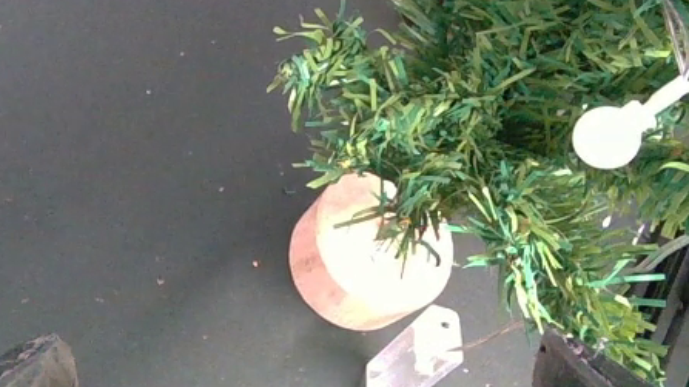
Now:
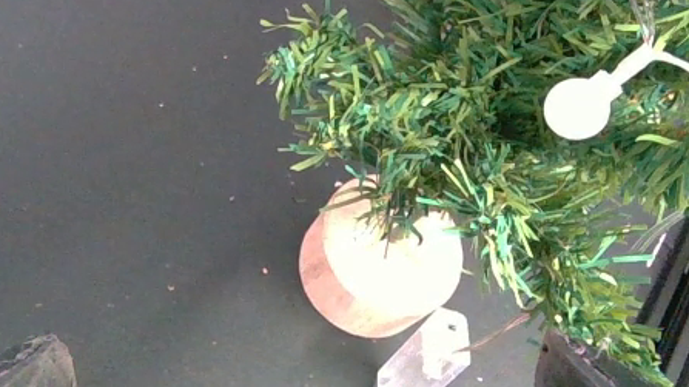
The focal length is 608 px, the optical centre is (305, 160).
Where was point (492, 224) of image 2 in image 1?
[518, 253]
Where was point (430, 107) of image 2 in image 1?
[442, 116]
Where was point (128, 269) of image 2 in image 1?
[116, 262]
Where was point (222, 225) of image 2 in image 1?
[212, 217]
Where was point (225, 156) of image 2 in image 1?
[214, 145]
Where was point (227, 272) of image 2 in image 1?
[217, 265]
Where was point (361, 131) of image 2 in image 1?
[379, 148]
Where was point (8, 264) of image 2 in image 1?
out of view
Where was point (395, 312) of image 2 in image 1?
[386, 308]
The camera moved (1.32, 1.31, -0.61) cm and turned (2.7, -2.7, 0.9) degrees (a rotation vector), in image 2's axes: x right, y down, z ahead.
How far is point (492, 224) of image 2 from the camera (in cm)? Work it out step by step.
Same point in image 1: (518, 253)
Lens distortion: small
With the camera's turn undone = (518, 253) rotated by (-2.7, 2.7, -0.9) degrees = (554, 281)
Parallax in x = 554 - 492 = 62 px
Pixels from centre = 554 - 305 = 249 px
Depth = (focal length · move right - pixels from centre · move ahead) / parallax = (608 · 1.32 - 249 · (-0.61)) / 62 = (802.56 - (-151.89)) / 62 = 954.45 / 62 = 15.4 cm
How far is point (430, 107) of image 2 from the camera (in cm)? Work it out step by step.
Same point in image 1: (442, 116)
Lens distortion: small
With the camera's turn undone = (442, 116) rotated by (-2.7, 2.7, -0.9) degrees = (472, 142)
Parallax in x = 472 - 430 = 42 px
Pixels from centre = 472 - 305 = 167 px
Depth = (focal length · move right - pixels from centre · move ahead) / parallax = (608 · 1.32 - 167 · (-0.61)) / 42 = (802.56 - (-101.87)) / 42 = 904.43 / 42 = 21.5 cm
